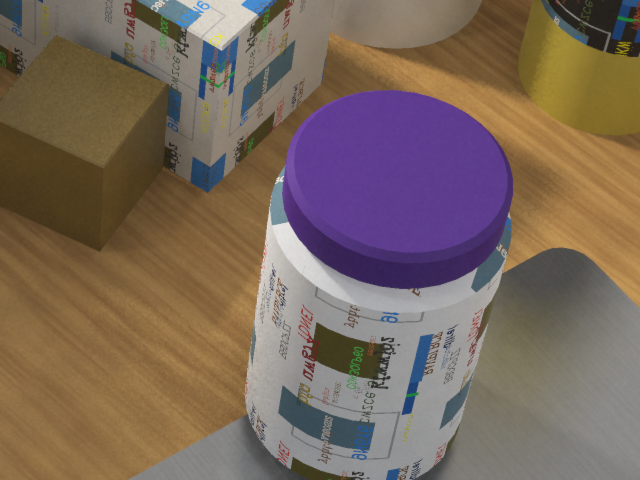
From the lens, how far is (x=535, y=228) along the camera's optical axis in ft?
2.344

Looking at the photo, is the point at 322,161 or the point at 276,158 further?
the point at 276,158

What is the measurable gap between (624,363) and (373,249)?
16.0 cm

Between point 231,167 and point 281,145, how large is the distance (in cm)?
2.2

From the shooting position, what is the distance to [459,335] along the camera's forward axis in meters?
0.584

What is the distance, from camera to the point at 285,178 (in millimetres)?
569

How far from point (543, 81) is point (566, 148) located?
0.083 feet

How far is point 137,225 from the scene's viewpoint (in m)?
0.696

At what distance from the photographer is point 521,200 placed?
28.42 inches

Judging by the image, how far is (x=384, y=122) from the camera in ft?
1.904

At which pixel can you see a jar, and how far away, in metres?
(376,286), 0.563 metres

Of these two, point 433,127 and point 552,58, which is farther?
point 552,58

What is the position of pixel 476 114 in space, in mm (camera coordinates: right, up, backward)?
(56, 45, -746)

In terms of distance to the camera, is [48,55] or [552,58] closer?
[48,55]

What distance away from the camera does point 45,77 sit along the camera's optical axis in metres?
0.676

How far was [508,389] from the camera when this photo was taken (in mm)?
669

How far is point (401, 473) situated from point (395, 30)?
193 millimetres

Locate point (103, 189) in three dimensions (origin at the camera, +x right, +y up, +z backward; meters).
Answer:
(-0.069, 0.016, -0.663)
